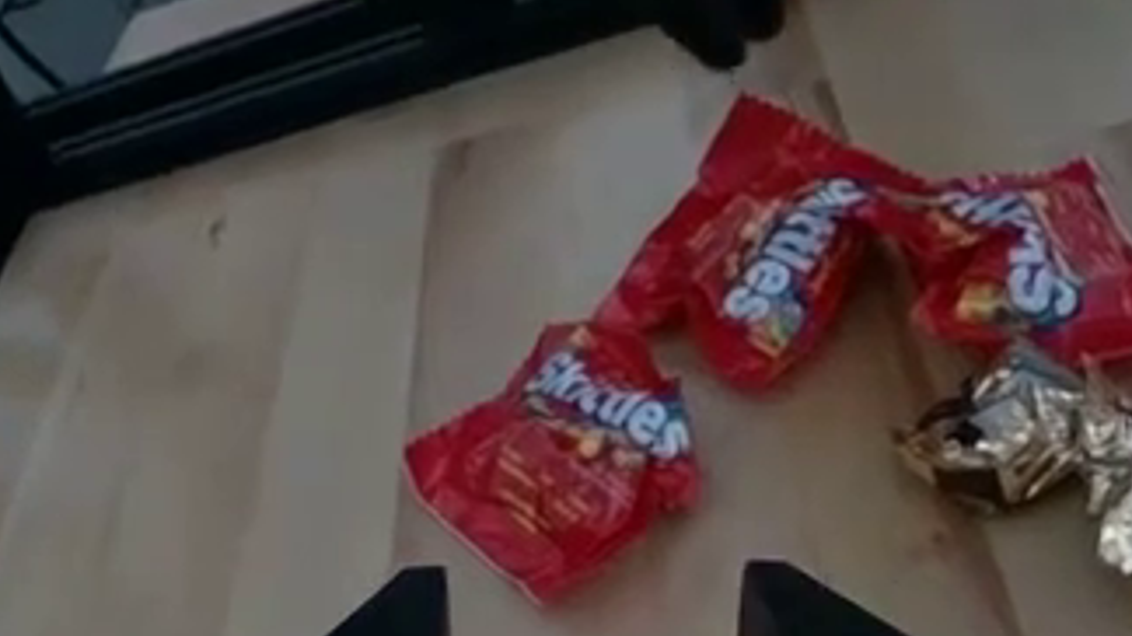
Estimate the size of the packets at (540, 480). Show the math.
True size ≈ 6.5 cm
Opposite edges: (465, 544), (666, 375)
Apparent size = sqrt((666 - 465)^2 + (544 - 375)^2) = 263 px
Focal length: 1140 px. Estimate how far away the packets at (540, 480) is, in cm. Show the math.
Depth = focal length * true size / apparent size = 1140 * 6.5 / 263 = 28.2 cm
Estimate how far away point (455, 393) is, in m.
0.33
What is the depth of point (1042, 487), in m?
0.23
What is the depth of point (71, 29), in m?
3.01
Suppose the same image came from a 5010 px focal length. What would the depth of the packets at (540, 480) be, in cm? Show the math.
Depth = focal length * true size / apparent size = 5010 * 6.5 / 263 = 123.8 cm
